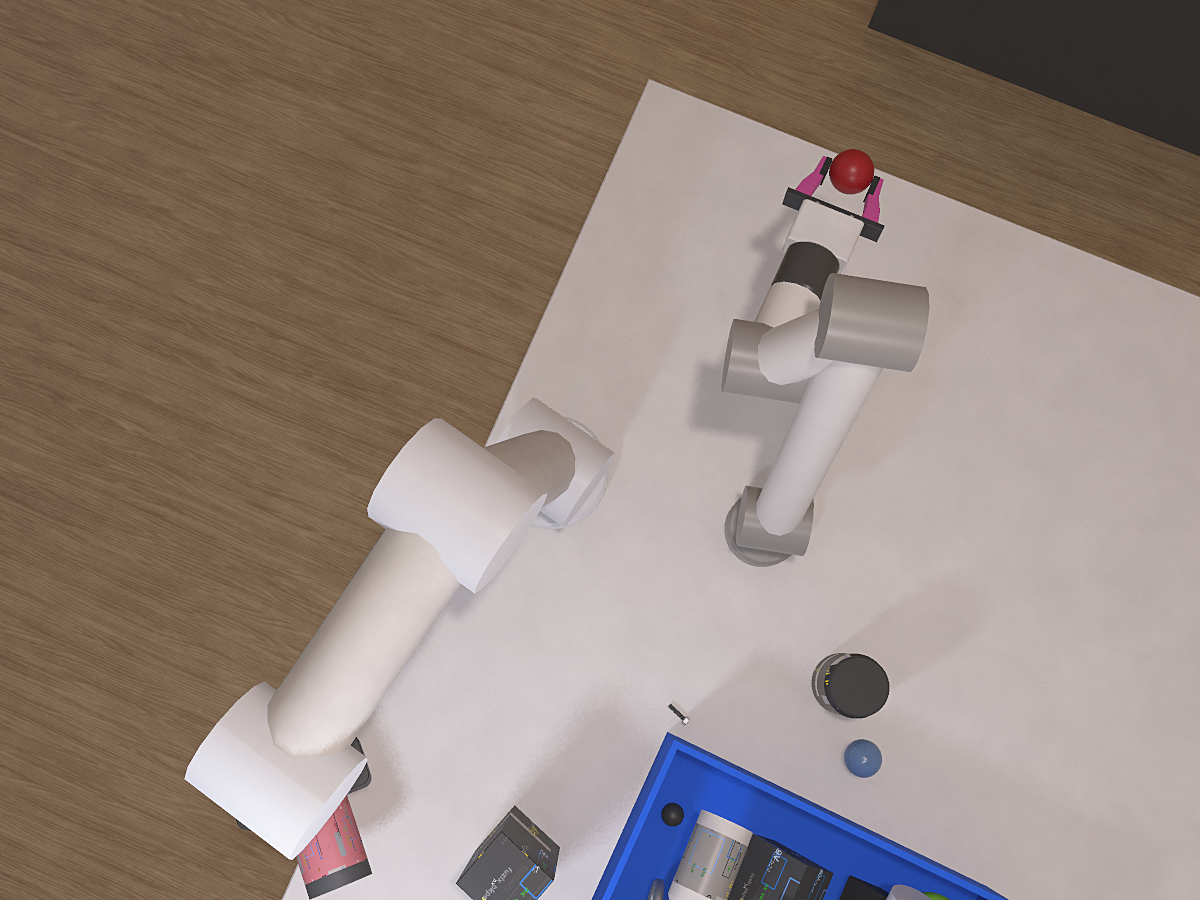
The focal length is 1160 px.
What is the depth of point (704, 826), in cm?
120.9
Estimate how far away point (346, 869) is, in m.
1.165
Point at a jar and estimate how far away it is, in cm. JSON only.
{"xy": [850, 685], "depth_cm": 125.6}
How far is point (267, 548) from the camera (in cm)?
217.7
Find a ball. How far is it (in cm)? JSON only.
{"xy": [851, 171], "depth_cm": 110.0}
